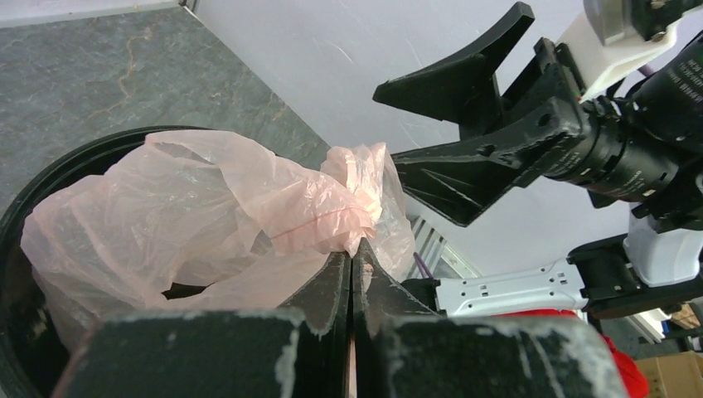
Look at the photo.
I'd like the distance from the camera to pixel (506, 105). 25.3 centimeters.
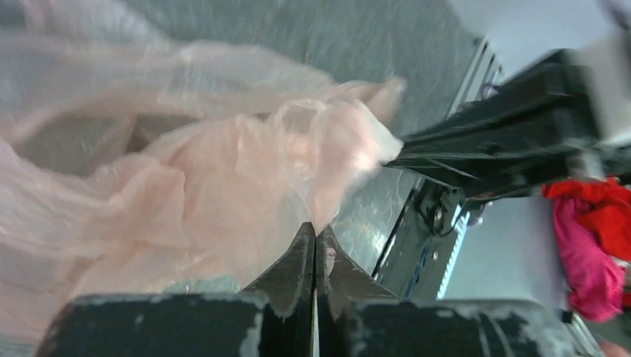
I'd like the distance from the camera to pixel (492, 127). 21.9 centimeters.
